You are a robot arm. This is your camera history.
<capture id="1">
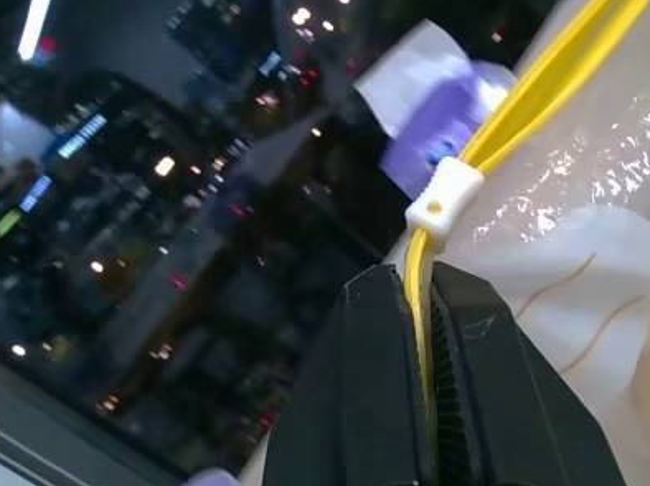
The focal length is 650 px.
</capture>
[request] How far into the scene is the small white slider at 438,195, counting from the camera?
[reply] around 8.9 cm
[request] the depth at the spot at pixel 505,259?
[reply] around 11.1 cm
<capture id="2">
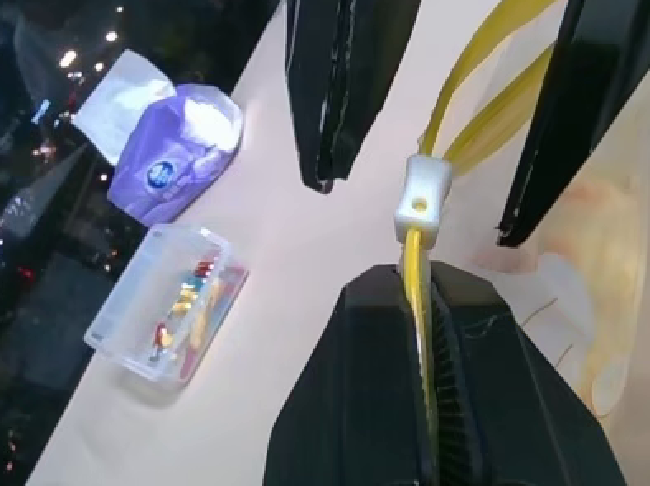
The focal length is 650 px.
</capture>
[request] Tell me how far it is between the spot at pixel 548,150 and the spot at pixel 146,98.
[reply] around 55.3 cm
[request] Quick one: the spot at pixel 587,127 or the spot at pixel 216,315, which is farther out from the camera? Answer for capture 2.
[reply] the spot at pixel 216,315
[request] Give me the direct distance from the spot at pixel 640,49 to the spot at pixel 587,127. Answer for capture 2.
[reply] around 1.2 cm
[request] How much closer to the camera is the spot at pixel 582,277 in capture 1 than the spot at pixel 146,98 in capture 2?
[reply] 48.3 cm
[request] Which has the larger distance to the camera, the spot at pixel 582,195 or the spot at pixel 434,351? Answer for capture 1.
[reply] the spot at pixel 582,195
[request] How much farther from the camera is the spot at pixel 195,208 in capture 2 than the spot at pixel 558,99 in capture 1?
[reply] 50.3 cm
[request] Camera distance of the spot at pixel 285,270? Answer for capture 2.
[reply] around 39.6 cm
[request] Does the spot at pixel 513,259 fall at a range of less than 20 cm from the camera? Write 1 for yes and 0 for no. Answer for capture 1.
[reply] 1
